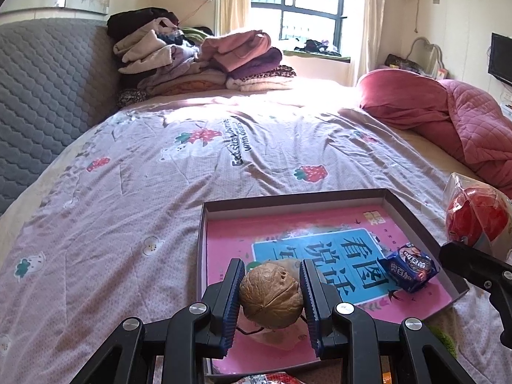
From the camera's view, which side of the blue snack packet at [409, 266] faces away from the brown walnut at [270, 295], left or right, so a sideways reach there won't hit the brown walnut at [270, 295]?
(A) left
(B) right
(B)
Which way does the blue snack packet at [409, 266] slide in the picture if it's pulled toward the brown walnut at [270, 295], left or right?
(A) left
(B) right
(A)
